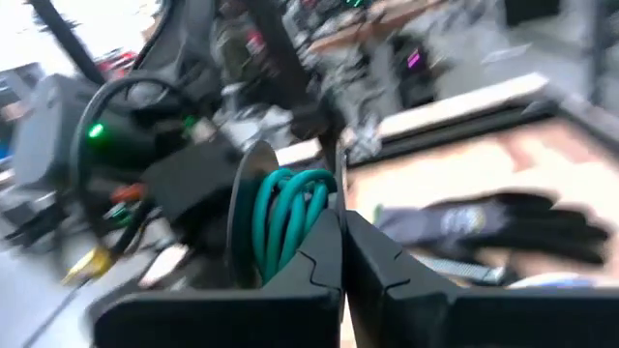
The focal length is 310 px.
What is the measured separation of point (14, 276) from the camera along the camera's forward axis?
2.757 meters

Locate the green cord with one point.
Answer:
[289,209]

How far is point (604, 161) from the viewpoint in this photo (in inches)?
15.26

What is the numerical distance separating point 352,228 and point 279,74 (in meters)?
0.455

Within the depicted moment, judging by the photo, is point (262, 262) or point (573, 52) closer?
point (262, 262)

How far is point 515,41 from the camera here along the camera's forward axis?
3.046 meters

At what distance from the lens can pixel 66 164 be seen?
0.194 m

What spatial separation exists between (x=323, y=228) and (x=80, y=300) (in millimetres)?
2593

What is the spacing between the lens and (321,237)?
80mm

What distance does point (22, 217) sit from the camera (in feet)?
9.678

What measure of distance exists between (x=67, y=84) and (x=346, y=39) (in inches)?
77.73

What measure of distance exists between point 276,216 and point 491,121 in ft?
1.807

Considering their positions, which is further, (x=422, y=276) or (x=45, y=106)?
(x=45, y=106)

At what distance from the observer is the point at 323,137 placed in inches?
22.69

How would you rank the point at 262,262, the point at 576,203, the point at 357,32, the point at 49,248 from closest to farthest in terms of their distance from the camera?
the point at 262,262, the point at 576,203, the point at 357,32, the point at 49,248

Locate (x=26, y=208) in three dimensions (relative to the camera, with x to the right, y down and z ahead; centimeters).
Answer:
(-276.9, 35.9, 302.9)

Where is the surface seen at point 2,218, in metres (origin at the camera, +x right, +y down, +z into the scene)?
(-2.777, 0.429, 2.802)

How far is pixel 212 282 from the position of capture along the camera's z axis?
200 mm
